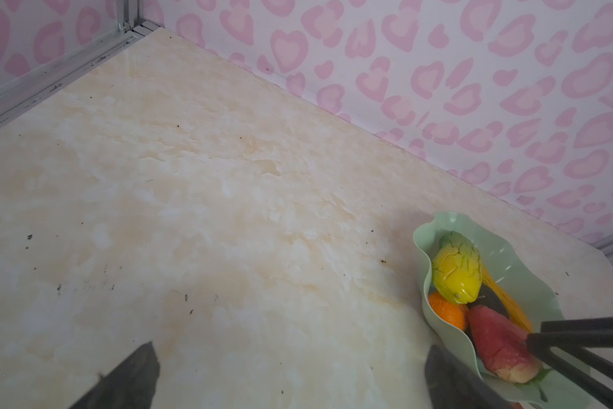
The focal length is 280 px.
**Question:** Where does the shallow mint-green scalloped fruit bowl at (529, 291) sit, left or right, with respect to the gripper?
**Answer:** Pretty sure it's right.

**Question:** Looking at the image, how far left or right of the fingertips is the small orange at (450, 311)?
**Answer:** Maybe 18.1 centimetres to the right.

**Question:** Approach-axis distance from fingertips to the shallow mint-green scalloped fruit bowl, please.
**Answer:** Approximately 21.7 centimetres.

**Question:** Along the direction of approach, how far does the small orange at (450, 311) lie ahead of the tips?
**Answer:** I'd say 15.8 centimetres.

